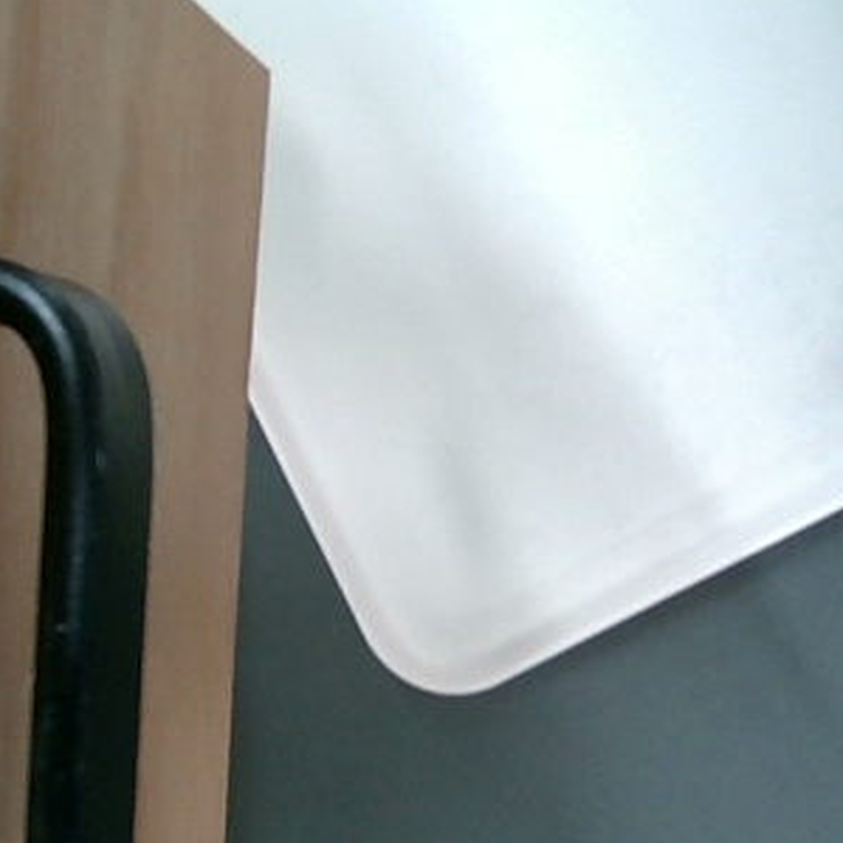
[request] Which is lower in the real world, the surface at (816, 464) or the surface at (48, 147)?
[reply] surface at (816, 464)
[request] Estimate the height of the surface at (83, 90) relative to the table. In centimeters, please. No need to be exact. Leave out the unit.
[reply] 21
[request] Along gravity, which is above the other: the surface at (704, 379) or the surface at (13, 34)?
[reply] surface at (13, 34)
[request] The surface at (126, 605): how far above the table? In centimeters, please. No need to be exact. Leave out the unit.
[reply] 26
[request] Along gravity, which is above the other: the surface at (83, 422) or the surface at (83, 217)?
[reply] surface at (83, 422)
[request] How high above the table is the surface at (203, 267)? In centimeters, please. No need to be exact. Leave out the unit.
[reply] 17
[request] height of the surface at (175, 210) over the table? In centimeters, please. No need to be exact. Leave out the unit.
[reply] 18
